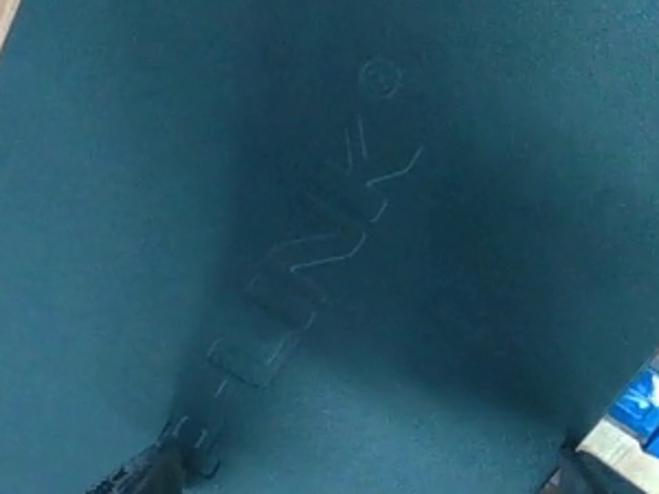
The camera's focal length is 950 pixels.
Depth check: is the spot at pixel (607, 455) in front of the spot at pixel (242, 315) from the camera's point of view? (yes/no)
Answer:
no
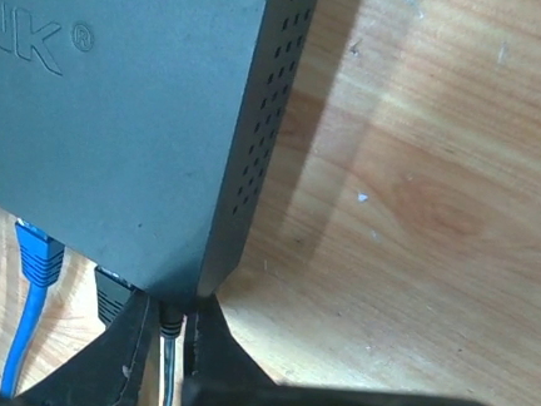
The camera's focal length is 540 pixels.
Depth check: is the spot at pixel (284, 345) in front of the spot at pixel (97, 238) from the camera's point of view? (yes/no)
Answer:
no
